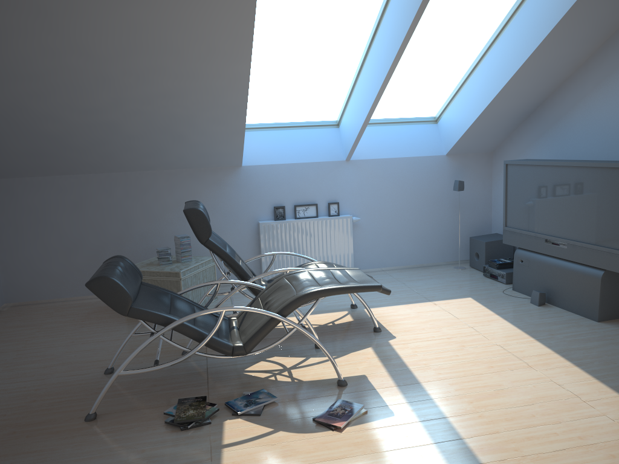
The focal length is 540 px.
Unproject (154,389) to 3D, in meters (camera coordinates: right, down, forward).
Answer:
(-1.14, 1.16, 3.93)

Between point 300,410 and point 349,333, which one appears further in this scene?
point 349,333

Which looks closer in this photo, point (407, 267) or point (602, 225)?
point (602, 225)

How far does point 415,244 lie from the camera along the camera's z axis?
23.8 ft

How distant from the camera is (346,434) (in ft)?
10.5

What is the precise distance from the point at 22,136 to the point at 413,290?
14.7ft

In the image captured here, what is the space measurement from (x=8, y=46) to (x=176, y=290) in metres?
2.64

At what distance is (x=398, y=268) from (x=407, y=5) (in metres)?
3.64

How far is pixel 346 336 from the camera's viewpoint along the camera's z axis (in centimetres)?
484

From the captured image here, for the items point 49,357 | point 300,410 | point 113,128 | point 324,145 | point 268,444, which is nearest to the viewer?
point 268,444

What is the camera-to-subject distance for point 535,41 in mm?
5126

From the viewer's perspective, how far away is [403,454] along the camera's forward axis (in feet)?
9.78

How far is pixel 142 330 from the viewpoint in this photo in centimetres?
527

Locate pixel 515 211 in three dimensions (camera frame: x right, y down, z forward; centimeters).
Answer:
(229, -22, 595)

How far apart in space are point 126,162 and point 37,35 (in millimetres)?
2187

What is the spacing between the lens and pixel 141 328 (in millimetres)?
5328

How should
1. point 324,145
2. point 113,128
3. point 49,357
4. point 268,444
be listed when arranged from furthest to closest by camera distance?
point 324,145
point 113,128
point 49,357
point 268,444

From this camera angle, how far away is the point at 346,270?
4393mm

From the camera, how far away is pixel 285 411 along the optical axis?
3.53m

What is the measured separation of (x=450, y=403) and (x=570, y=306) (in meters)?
2.36

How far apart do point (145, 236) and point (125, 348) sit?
79.6 inches

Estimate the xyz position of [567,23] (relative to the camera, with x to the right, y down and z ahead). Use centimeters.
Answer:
(232, -188, 482)

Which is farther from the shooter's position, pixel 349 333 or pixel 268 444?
pixel 349 333
